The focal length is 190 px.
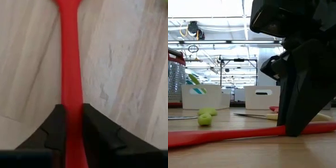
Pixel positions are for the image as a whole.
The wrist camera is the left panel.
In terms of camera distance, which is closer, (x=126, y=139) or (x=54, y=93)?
(x=126, y=139)

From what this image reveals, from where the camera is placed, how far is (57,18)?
0.315 ft

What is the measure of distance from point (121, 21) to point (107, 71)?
0.03 metres

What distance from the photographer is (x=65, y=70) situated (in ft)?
0.31

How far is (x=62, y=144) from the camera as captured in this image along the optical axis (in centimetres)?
6.3

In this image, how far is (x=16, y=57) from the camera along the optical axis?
0.09 m

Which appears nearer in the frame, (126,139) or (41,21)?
(126,139)

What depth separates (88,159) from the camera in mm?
87

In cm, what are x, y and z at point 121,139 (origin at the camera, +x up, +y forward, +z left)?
(-1.9, 6.8, -1.3)

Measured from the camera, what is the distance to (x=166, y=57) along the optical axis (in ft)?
0.33

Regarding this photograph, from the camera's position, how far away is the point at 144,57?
0.326 ft

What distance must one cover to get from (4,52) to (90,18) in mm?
48

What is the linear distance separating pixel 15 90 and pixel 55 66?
0.02 m

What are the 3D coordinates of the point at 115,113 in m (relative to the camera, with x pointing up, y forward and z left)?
(-0.015, 0.097, -0.015)

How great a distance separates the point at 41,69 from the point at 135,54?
4.8cm

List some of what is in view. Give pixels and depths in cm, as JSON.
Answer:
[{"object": "spatula", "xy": [70, 44], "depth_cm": 9.7}]

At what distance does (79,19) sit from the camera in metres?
0.10
